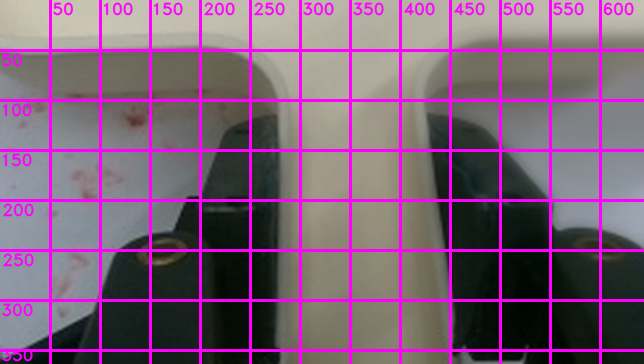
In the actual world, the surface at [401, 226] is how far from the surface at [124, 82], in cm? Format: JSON {"value_cm": 5.9}
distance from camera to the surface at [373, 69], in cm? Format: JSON {"value_cm": 12.0}
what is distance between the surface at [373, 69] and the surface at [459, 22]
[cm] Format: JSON {"value_cm": 2.4}
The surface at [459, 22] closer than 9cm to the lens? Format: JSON {"value": false}
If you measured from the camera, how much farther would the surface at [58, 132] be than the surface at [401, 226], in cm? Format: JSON {"value_cm": 4.4}
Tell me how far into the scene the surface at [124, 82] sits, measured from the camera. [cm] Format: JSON {"value_cm": 10.8}
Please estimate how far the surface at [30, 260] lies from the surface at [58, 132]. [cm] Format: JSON {"value_cm": 3.2}
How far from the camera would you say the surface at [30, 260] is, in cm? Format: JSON {"value_cm": 13.3}
